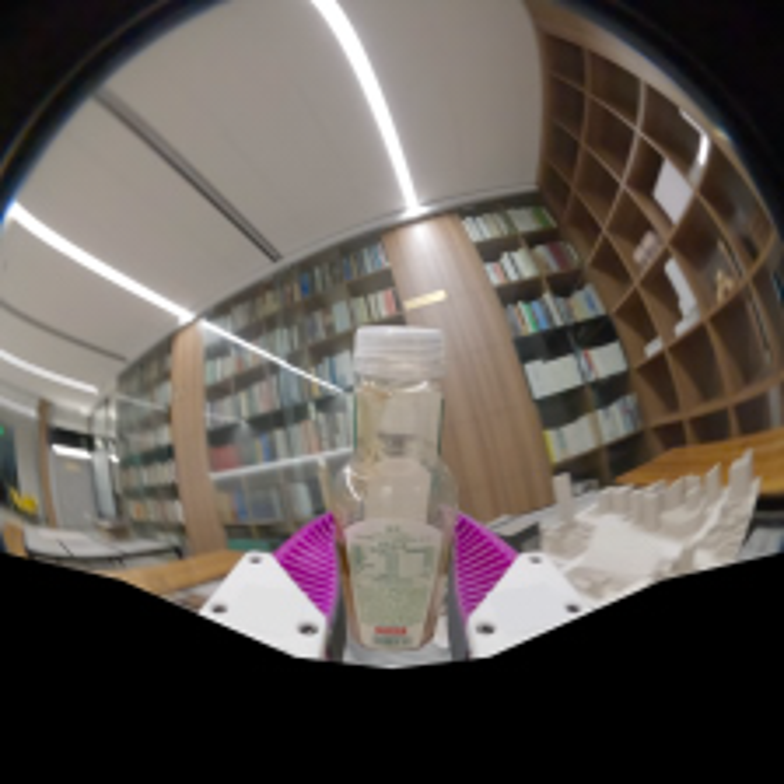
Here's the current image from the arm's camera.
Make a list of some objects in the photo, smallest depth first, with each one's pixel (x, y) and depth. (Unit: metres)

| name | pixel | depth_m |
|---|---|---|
| wooden bookshelf | [586, 400] | 2.061 |
| book | [537, 390] | 2.075 |
| book | [512, 316] | 2.245 |
| book | [523, 260] | 2.290 |
| book | [544, 218] | 2.326 |
| wooden bookshelf | [278, 414] | 2.603 |
| wooden bookshelf | [148, 491] | 3.025 |

